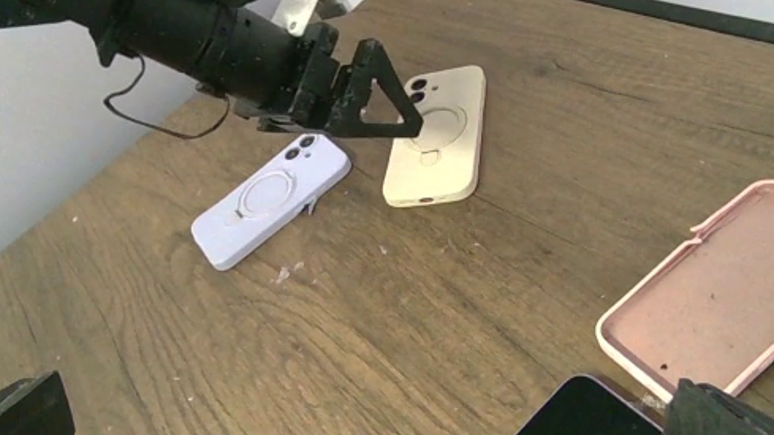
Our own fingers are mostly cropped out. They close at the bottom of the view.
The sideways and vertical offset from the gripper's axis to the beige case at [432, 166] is 4.8 cm right and 11.5 cm down.
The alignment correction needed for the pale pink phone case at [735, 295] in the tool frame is 20.3 cm right and 12.3 cm down.
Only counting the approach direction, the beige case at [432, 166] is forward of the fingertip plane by 38.9 cm.
